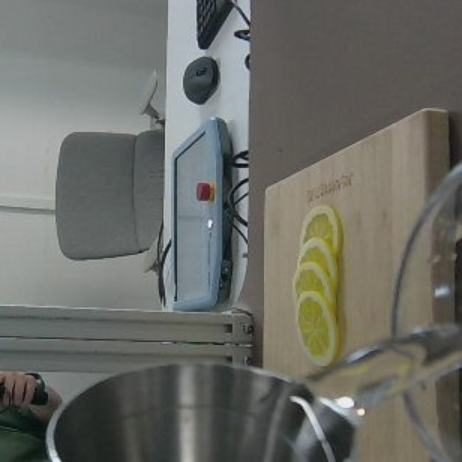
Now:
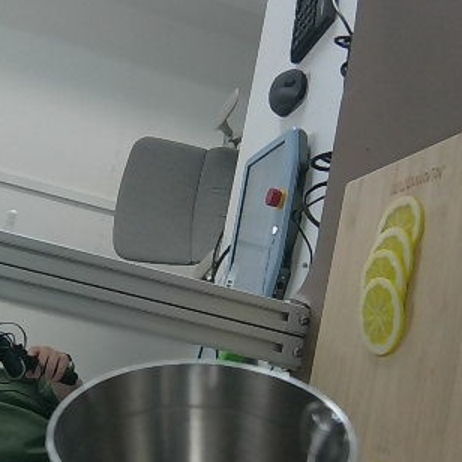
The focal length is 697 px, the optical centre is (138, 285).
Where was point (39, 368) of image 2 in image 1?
[7, 395]
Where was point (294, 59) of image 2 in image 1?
[202, 45]
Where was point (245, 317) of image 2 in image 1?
[191, 337]
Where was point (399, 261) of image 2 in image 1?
[325, 273]
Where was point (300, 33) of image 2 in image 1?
[204, 19]
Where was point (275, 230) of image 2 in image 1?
[210, 223]
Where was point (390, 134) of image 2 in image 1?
[299, 135]
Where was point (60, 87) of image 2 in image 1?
out of view
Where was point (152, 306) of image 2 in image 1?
[97, 346]
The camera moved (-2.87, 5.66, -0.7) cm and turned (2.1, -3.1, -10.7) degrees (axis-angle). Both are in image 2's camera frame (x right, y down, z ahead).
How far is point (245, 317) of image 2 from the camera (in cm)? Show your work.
In image 1: (191, 337)
Lens distortion: small
With the camera's turn undone = (191, 337) rotated by (-2.1, 3.1, 10.7) degrees = (216, 376)
Disparity in y = 376 − 317 = 59 px
Pixels from centre = 376 − 285 = 91 px
Depth = (focal length × move down − pixels from centre × move ahead) ÷ disparity = (697 × 5.66 − 91 × (-0.7)) ÷ 59 = (3945.02 − (-63.7)) ÷ 59 = 4008.72 ÷ 59 = 67.9 cm
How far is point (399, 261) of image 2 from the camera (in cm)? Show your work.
In image 1: (325, 273)
Lens distortion: small
With the camera's turn undone = (325, 273) rotated by (-2.1, 3.1, 10.7) degrees = (363, 338)
Disparity in y = 338 − 261 = 77 px
Pixels from centre = 338 − 285 = 53 px
Depth = (focal length × move down − pixels from centre × move ahead) ÷ disparity = (697 × 5.66 − 53 × (-0.7)) ÷ 77 = (3945.02 − (-37.1)) ÷ 77 = 3982.12 ÷ 77 = 51.7 cm
